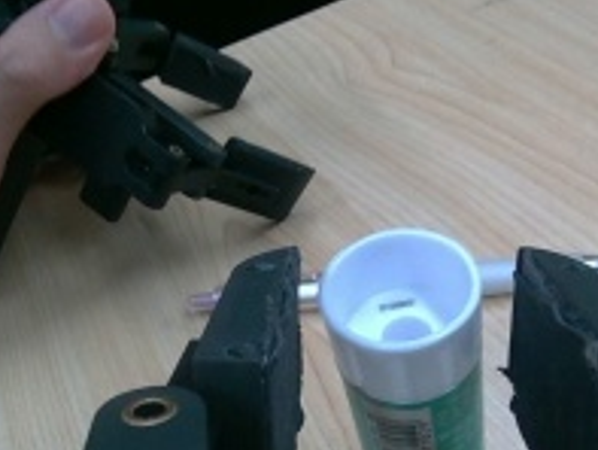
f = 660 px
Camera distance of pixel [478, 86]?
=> about 30.9 centimeters
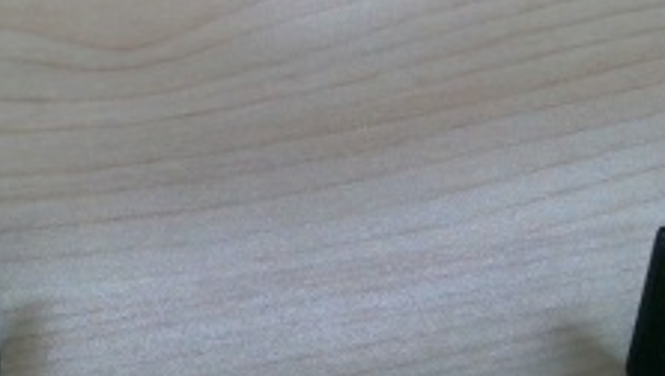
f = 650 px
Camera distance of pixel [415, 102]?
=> about 12.0 centimeters
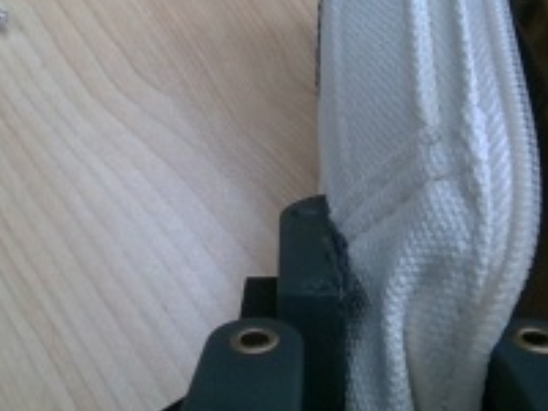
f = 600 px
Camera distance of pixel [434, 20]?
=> about 8.2 centimeters
